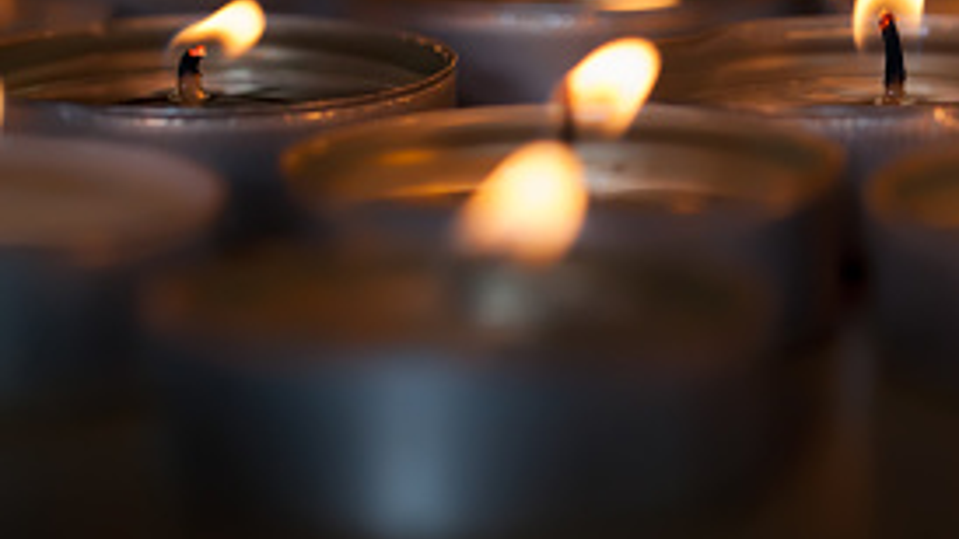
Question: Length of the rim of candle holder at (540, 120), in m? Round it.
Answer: Probably 0.04 m.

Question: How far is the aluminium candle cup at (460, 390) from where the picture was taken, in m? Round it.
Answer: Roughly 0.23 m from the viewpoint.

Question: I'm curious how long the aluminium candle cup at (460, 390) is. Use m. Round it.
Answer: close to 0.04 m

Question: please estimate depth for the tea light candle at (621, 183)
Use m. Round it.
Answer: Maybe 0.28 m.

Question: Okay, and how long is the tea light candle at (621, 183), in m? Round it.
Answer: Looks like 0.04 m.

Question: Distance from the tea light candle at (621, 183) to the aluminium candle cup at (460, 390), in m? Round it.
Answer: I'd say 0.05 m.

